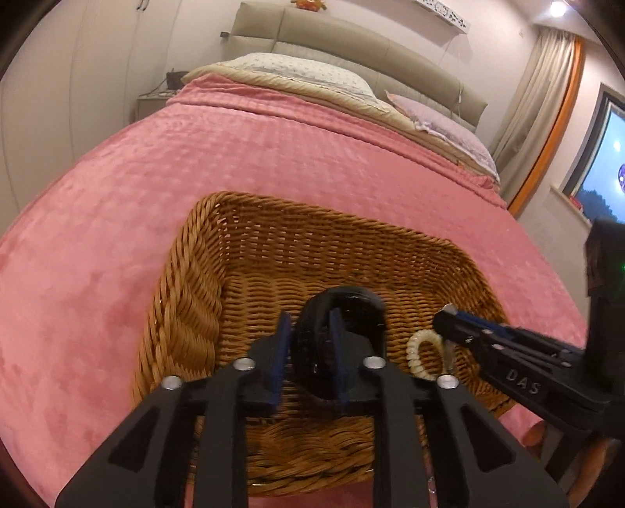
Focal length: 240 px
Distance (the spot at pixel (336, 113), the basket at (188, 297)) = 36.2 in.
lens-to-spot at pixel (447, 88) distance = 46.6 in.
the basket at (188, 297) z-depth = 4.6 in.
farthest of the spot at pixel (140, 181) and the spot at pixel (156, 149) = The spot at pixel (156, 149).
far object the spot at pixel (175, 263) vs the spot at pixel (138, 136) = The spot at pixel (138, 136).
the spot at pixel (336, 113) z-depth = 31.8 in.
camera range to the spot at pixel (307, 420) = 5.1 in.
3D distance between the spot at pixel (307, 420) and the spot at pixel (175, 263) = 4.9 in.
